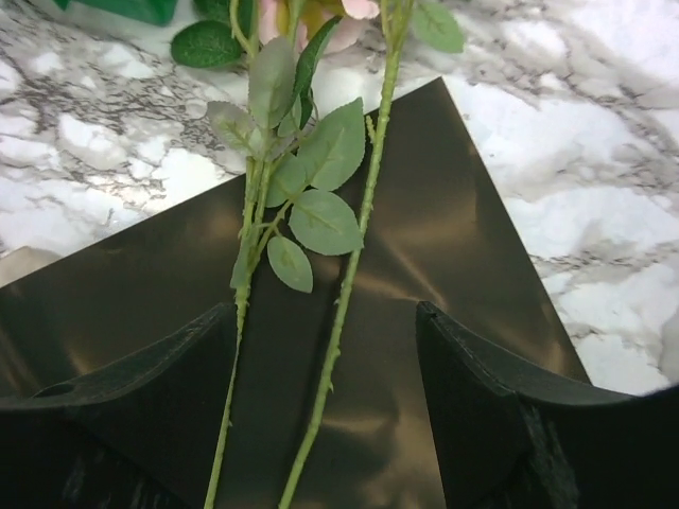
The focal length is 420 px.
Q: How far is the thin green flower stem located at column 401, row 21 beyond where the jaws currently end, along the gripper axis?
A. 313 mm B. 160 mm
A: B. 160 mm
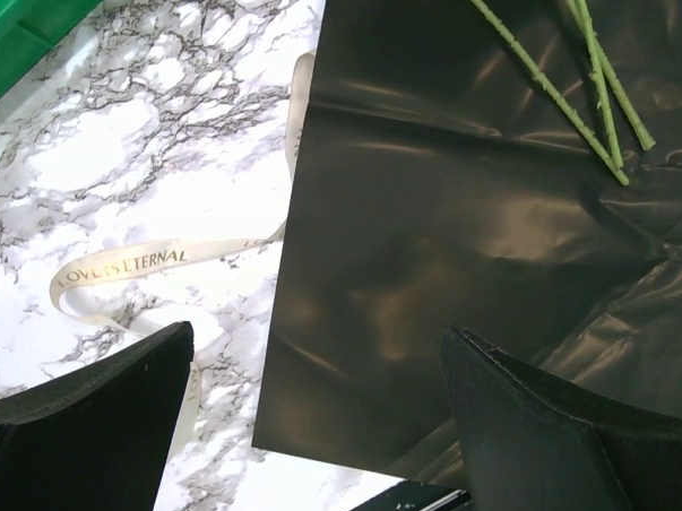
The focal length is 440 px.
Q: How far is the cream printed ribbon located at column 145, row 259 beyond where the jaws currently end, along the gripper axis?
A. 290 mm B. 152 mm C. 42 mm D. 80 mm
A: B. 152 mm
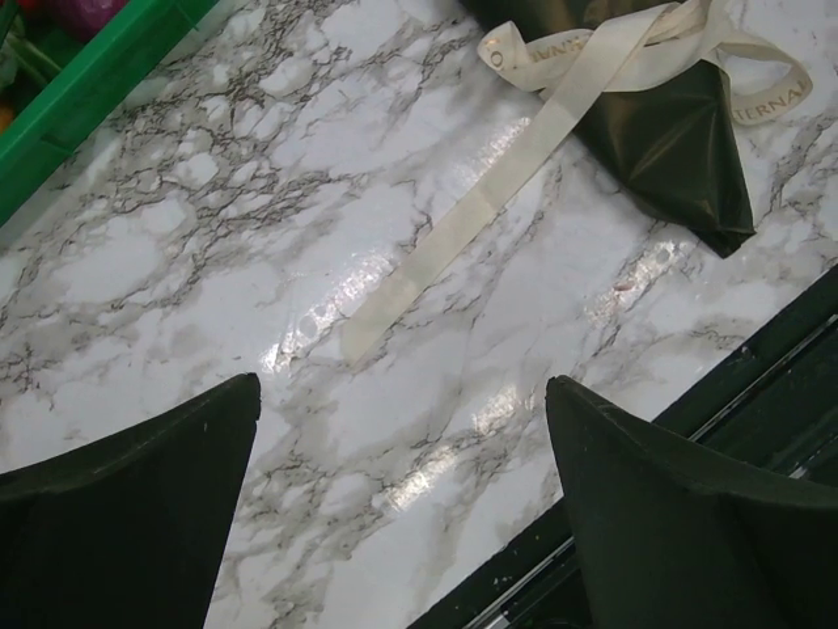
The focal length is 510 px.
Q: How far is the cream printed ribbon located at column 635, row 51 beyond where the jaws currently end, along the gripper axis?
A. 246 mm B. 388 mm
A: A. 246 mm
